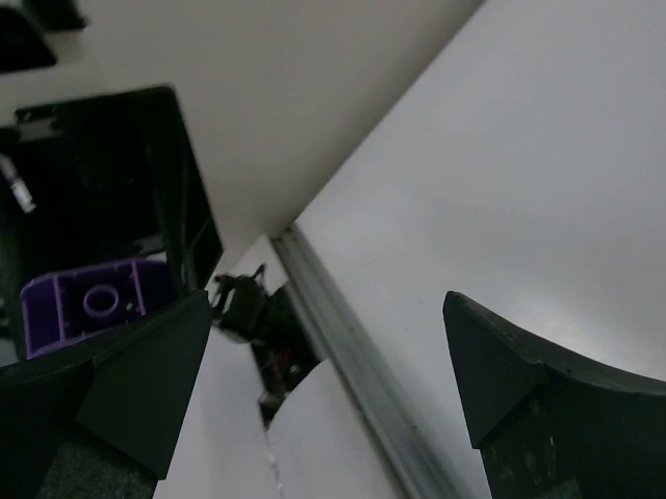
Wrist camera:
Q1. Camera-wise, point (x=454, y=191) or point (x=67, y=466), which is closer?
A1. point (x=67, y=466)

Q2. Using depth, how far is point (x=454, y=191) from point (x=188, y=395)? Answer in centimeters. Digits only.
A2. 50

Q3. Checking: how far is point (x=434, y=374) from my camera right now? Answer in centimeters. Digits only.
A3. 45

